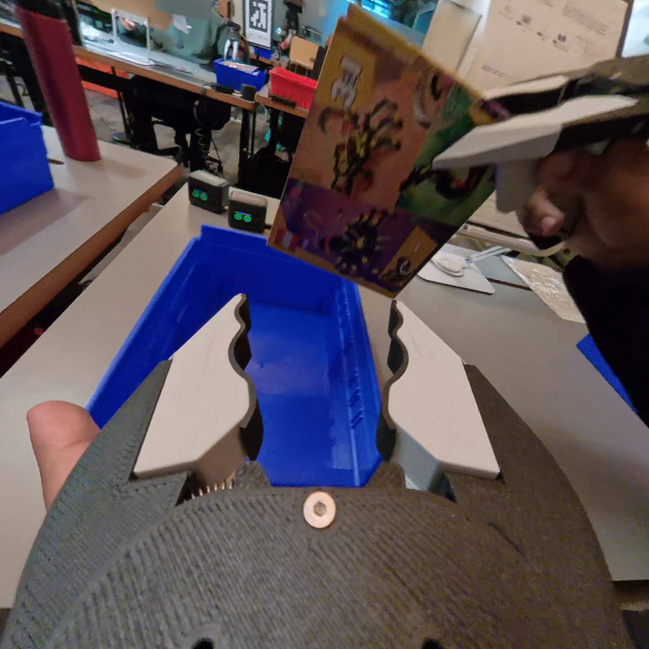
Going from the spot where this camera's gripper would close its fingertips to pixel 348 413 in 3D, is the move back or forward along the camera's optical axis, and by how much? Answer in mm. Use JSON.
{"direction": "forward", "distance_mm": 130}

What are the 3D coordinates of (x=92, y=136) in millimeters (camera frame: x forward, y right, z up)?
(530, -452, 367)

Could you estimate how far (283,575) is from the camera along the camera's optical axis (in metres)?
0.043

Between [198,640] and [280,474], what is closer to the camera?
[198,640]

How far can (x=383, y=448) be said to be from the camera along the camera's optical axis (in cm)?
7.8

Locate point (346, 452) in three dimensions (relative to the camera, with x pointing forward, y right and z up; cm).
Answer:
(26.7, 2.2, -12.6)

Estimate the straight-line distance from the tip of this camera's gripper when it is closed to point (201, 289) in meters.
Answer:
0.284

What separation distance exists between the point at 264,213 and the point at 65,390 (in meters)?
0.427

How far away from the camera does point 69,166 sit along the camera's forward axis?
0.512 meters

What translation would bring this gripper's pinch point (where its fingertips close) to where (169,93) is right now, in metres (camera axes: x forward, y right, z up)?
(1.290, -0.821, 1.212)

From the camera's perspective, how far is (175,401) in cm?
7.6

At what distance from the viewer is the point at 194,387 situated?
80mm

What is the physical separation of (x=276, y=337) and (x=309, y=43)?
407.8cm

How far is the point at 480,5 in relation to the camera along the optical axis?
4.987 m

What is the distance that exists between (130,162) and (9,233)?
32.8 centimetres

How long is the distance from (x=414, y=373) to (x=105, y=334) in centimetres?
37.3

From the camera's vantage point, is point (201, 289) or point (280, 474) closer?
point (280, 474)

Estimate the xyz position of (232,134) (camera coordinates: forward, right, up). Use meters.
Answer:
(3.308, -1.115, 2.314)

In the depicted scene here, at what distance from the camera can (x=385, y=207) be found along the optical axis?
0.209 m

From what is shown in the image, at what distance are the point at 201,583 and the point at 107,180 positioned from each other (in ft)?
2.254

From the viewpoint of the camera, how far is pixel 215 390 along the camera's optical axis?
3.11 inches

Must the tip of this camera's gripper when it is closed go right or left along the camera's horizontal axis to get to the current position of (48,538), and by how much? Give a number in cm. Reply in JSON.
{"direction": "left", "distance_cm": 5.0}

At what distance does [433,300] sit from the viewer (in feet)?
1.908

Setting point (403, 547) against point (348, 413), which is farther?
point (348, 413)

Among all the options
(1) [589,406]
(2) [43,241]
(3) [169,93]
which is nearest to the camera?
(2) [43,241]

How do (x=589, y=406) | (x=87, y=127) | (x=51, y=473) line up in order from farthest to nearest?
(x=87, y=127) > (x=589, y=406) > (x=51, y=473)

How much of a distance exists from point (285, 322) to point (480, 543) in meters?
0.382
